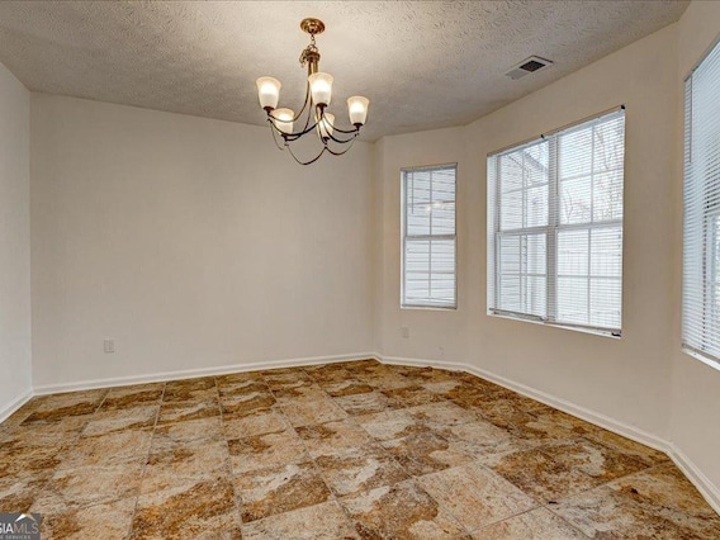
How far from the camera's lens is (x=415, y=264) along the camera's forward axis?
4.70m

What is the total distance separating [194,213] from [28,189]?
1.37 meters

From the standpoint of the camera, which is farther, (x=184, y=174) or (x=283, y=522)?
(x=184, y=174)

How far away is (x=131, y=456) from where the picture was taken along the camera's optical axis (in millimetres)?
2469

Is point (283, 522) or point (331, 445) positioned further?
point (331, 445)

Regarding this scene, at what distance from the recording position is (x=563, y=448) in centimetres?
255

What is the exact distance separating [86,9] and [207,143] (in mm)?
1801

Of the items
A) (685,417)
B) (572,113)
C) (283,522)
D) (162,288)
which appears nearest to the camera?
(283,522)

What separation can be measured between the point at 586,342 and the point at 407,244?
7.39 ft

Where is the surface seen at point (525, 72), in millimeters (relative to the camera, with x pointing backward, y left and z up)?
(-3136, -1341, 1598)

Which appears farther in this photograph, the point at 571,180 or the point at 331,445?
the point at 571,180

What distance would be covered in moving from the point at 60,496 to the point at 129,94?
10.6 feet

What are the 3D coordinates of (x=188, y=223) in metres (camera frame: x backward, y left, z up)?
(-4.11, 1.80, 0.49)

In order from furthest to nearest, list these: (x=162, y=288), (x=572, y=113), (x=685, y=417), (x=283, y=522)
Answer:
1. (x=162, y=288)
2. (x=572, y=113)
3. (x=685, y=417)
4. (x=283, y=522)

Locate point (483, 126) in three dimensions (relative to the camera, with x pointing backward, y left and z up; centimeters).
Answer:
(-411, -131, 153)

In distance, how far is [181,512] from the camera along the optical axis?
190 centimetres

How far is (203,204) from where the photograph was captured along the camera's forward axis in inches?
164

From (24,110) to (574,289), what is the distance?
4.99 meters

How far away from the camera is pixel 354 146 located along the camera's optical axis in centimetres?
488

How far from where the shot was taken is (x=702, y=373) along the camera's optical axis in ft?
6.98

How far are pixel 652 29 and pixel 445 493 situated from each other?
3172 mm

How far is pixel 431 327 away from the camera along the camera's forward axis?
4.55 metres

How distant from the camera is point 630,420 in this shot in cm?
272
